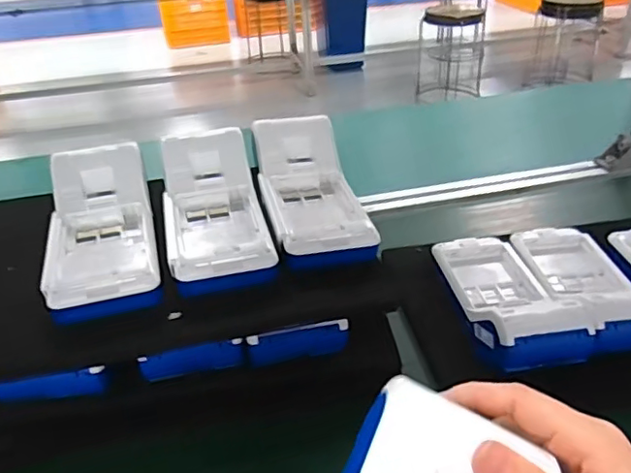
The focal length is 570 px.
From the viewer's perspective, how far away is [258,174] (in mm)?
532

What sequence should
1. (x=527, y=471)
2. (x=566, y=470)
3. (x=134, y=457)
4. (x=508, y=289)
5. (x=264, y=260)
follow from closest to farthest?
(x=527, y=471) < (x=566, y=470) < (x=264, y=260) < (x=134, y=457) < (x=508, y=289)

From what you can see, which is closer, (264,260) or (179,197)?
(264,260)

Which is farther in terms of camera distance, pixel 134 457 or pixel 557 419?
pixel 134 457

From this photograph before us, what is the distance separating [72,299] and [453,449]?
0.928 ft

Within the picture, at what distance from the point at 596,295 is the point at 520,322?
0.08 m

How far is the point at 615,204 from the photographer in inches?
31.97

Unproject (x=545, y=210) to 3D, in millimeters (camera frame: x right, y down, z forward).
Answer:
(333, -37, 831)

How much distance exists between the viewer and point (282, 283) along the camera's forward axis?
1.444ft

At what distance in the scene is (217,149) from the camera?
526mm

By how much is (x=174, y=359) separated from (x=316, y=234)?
142 millimetres

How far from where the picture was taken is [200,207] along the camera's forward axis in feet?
1.67

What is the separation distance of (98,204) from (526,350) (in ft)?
1.23

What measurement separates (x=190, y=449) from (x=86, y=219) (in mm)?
214

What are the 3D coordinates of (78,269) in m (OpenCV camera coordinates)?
(-0.174, 0.025, 0.423)

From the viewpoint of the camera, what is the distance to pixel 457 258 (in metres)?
0.61

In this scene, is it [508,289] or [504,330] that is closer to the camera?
[504,330]

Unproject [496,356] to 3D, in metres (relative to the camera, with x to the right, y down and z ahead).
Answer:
(0.149, 0.098, 0.471)

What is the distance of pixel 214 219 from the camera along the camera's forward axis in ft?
1.62

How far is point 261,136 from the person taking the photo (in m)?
0.55

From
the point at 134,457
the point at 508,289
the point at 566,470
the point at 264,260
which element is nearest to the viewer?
the point at 566,470

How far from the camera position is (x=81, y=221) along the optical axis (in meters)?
0.49

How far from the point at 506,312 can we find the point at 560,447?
0.759 feet
